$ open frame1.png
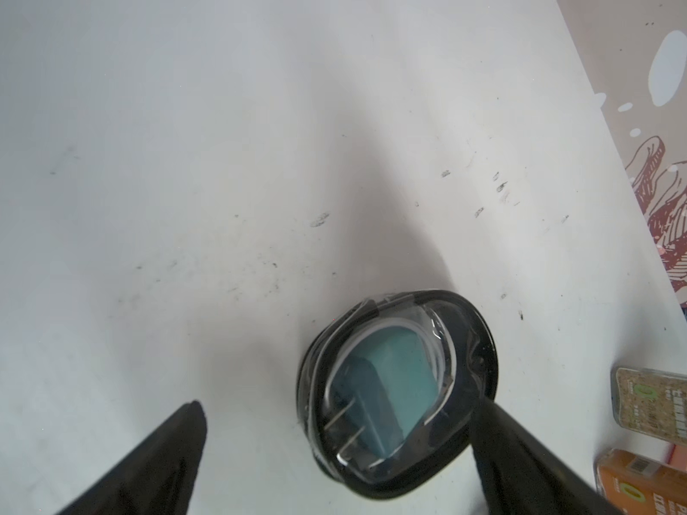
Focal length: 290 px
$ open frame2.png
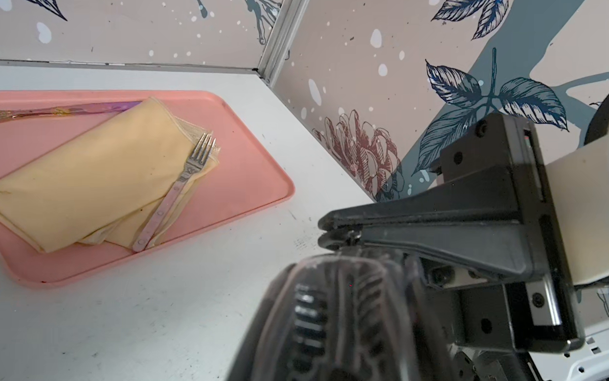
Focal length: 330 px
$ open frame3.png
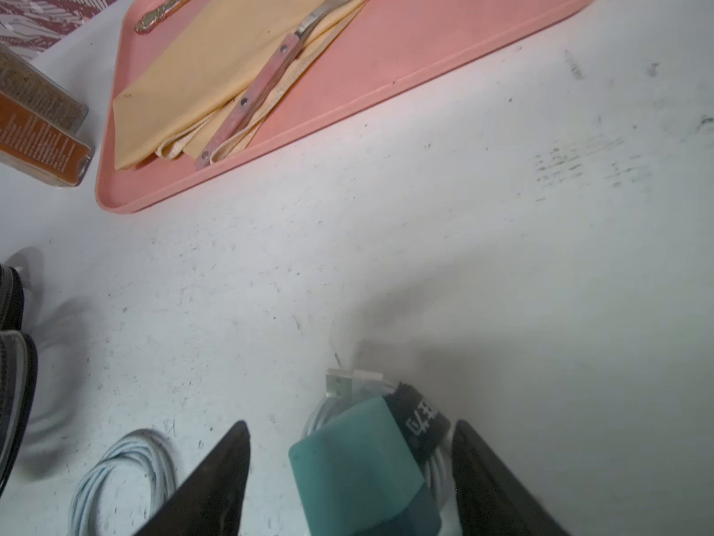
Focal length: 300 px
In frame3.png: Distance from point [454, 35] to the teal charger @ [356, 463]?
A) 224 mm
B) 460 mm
A) 224 mm
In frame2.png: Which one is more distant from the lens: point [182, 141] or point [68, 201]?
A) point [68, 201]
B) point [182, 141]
B) point [182, 141]
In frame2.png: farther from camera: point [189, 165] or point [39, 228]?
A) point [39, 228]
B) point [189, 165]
B) point [189, 165]
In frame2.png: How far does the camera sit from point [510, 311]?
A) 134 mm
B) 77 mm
A) 134 mm
